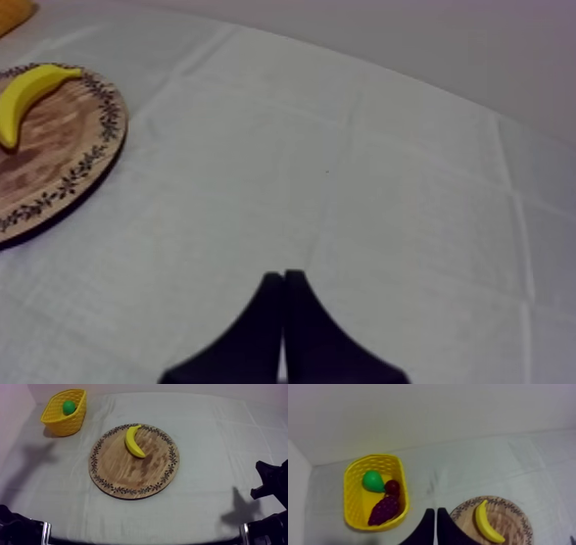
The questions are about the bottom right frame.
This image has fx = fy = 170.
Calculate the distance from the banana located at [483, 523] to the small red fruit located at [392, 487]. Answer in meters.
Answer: 0.316 meters
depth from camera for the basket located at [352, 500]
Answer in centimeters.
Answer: 45.8 centimeters
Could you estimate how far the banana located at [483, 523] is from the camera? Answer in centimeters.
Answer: 48.0 centimeters
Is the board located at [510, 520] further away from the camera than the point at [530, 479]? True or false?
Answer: false
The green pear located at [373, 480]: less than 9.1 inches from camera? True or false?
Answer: false
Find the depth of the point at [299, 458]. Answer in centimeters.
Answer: 51.6 centimeters
